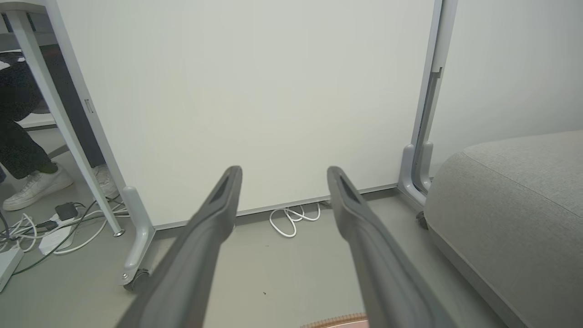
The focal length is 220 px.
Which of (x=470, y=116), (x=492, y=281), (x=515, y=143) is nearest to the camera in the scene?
(x=492, y=281)

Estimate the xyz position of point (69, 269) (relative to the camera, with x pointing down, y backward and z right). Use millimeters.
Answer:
(376, -697, -742)

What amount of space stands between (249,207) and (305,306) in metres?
0.361

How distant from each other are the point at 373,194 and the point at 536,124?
75.4 cm

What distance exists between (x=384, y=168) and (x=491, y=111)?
464 mm

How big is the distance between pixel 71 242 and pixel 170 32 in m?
0.876

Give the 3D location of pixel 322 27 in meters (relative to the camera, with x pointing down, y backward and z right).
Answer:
(-0.350, -0.592, 0.084)

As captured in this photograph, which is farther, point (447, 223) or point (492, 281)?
point (447, 223)

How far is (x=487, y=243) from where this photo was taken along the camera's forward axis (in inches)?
17.58

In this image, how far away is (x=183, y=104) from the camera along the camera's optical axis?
0.607 metres

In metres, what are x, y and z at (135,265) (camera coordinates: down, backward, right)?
(0.312, -0.621, -0.448)

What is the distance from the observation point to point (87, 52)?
0.513 metres

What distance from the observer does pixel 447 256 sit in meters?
0.589

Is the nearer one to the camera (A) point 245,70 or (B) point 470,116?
(A) point 245,70

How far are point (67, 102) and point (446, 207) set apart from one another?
4.180 feet

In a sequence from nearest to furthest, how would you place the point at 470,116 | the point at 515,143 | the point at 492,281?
the point at 492,281
the point at 515,143
the point at 470,116

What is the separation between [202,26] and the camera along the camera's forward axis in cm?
53.9

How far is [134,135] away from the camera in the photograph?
2.020 ft

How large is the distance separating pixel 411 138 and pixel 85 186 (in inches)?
65.50

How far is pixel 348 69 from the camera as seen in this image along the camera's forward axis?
0.654m

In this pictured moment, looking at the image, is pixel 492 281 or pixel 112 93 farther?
pixel 112 93

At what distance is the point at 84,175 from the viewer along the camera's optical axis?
0.739 m

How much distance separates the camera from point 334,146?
2.482 feet
